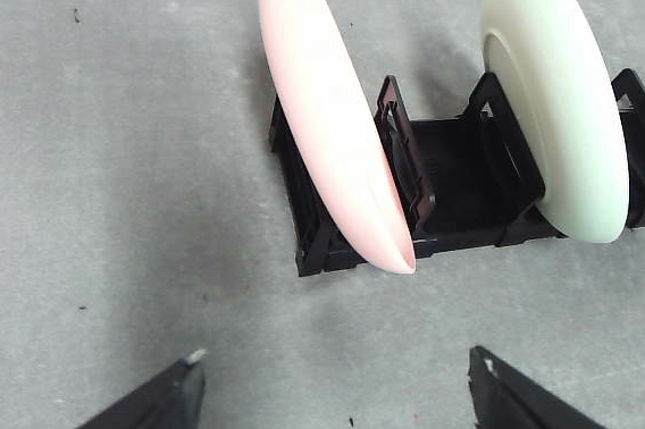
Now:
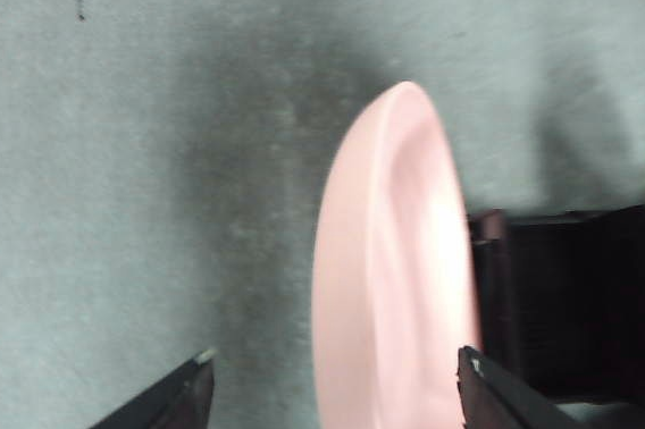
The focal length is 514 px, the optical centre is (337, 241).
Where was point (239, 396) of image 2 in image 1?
[219, 256]
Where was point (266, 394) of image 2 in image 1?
[241, 253]
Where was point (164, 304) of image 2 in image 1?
[151, 194]
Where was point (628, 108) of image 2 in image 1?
[476, 61]
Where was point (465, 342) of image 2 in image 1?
[387, 181]
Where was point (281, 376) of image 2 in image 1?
[252, 240]
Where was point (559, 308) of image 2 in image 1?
[457, 176]
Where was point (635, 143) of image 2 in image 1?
hidden
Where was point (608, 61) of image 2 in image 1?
[454, 35]
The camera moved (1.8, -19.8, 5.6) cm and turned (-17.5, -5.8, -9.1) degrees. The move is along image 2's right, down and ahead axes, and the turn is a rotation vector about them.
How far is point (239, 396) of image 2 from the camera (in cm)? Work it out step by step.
In image 1: (219, 256)
Lens distortion: small
Corrected for the turn = (219, 256) rotated by (17.5, 5.8, 9.1) degrees = (281, 81)
Shift in y = 81 - 396 = -315 px
Pixels from centre = 81 - 241 = -160 px
Depth = (focal length × move down - pixels from centre × move ahead) / shift = (514 × (-19.8) - (-160) × 5.6) / (-315) = (-10177.2 - (-896)) / (-315) = -9281.2 / (-315) = 29.5 cm
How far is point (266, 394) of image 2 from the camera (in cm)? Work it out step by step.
In image 1: (241, 253)
Lens distortion: small
Corrected for the turn = (241, 253) rotated by (17.5, 5.8, 9.1) degrees = (303, 82)
Shift in y = 82 - 394 = -312 px
Pixels from centre = 82 - 241 = -159 px
Depth = (focal length × move down - pixels from centre × move ahead) / shift = (514 × (-19.8) - (-159) × 5.6) / (-312) = (-10177.2 - (-890.4)) / (-312) = -9286.8 / (-312) = 29.8 cm
